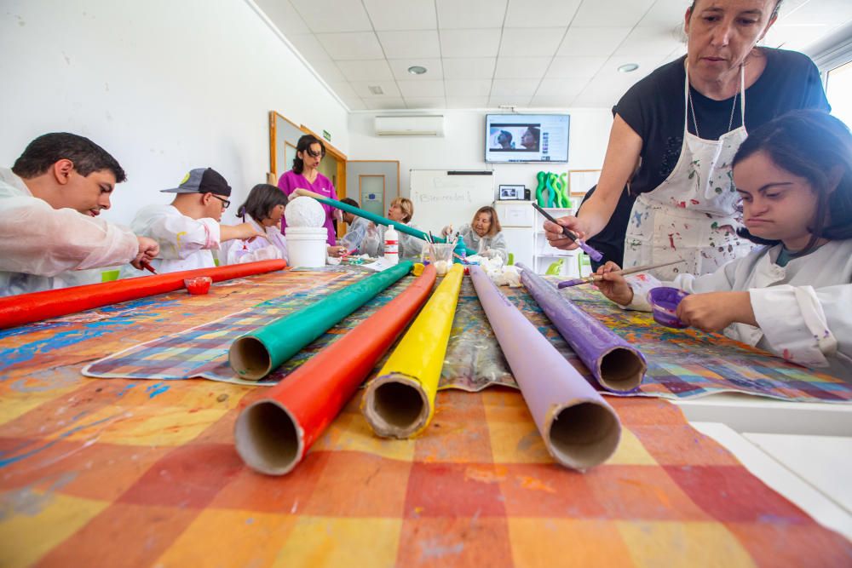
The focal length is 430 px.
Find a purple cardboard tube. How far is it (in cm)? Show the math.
Location: (549, 385)
Edge pixels: (469, 267), (602, 461)
Size in pixels = sqrt((602 - 469)^2 + (461 - 267)^2) = 235 px
True size: about 36.2 cm
Depth = focal length * true size / size in pixels = 430 * 36.2 / 235 = 66.2 cm
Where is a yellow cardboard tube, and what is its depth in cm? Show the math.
Location: (414, 368)
Edge pixels: (383, 436), (460, 266)
Size in pixels = sqrt((460 - 383)^2 + (436 - 266)^2) = 187 px
True size: about 31.3 cm
Depth = focal length * true size / size in pixels = 430 * 31.3 / 187 = 72.0 cm
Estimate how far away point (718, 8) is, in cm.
127.4
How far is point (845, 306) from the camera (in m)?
0.855
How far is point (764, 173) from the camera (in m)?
1.092
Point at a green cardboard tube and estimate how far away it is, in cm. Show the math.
Location: (304, 325)
Edge pixels: (233, 368), (411, 262)
Size in pixels = sqrt((411 - 233)^2 + (368 - 262)^2) = 207 px
True size: about 44.6 cm
Depth = focal length * true size / size in pixels = 430 * 44.6 / 207 = 92.6 cm
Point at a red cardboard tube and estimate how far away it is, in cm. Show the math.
Location: (322, 387)
Edge pixels: (245, 462), (434, 275)
Size in pixels = sqrt((434 - 245)^2 + (462 - 275)^2) = 266 px
True size: about 40.4 cm
Depth = focal length * true size / size in pixels = 430 * 40.4 / 266 = 65.3 cm
